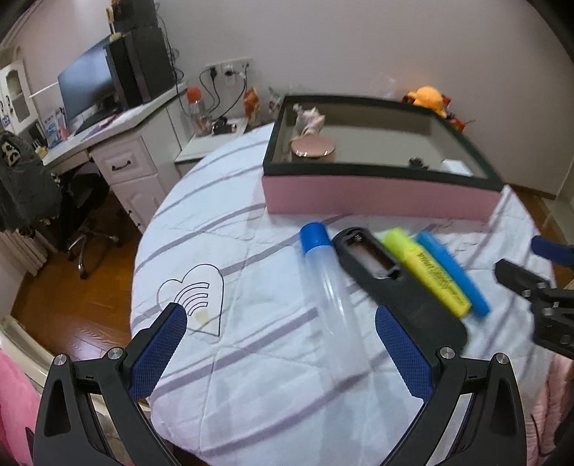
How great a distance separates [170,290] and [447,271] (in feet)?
0.788

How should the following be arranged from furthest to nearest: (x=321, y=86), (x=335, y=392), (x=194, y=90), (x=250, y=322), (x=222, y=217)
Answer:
(x=321, y=86)
(x=194, y=90)
(x=222, y=217)
(x=250, y=322)
(x=335, y=392)

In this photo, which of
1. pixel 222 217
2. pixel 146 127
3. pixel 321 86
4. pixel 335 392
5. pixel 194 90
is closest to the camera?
pixel 335 392

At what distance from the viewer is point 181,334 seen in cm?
9.7

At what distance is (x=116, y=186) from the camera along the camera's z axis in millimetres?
791

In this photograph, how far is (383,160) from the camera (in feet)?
0.929

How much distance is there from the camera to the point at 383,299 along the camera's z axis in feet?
0.507

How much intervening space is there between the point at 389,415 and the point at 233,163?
0.326 metres

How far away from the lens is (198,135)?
3.346 feet

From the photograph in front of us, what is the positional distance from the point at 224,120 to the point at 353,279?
1.140 metres

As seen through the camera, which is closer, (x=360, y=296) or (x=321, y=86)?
(x=360, y=296)

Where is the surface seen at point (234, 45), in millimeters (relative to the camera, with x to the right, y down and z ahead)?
(-244, -913, 807)

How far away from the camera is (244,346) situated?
14.4 cm

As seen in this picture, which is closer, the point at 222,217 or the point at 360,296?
the point at 360,296

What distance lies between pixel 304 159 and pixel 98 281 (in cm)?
143.0

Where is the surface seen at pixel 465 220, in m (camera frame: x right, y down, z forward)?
(0.212, -0.016, 0.209)

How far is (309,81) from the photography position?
0.953 m

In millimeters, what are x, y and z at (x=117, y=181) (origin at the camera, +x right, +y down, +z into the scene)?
(-728, -228, 770)

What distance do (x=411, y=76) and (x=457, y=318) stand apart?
1258mm

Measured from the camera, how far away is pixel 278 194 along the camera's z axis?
0.708 feet

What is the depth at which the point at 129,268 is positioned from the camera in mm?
1053

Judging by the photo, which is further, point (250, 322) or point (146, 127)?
point (146, 127)

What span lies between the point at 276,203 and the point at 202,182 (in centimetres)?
11.6
